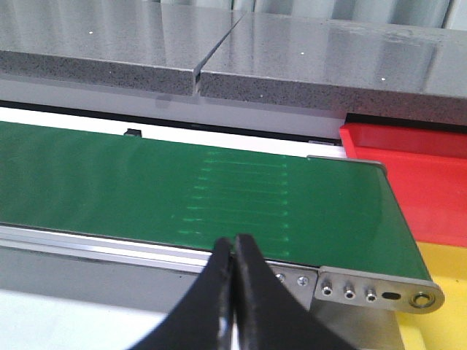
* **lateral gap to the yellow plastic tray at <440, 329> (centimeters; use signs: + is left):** -16
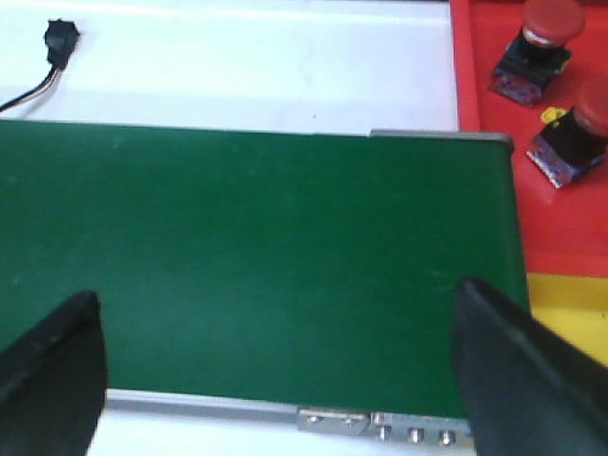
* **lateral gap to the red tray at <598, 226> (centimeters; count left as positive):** -20
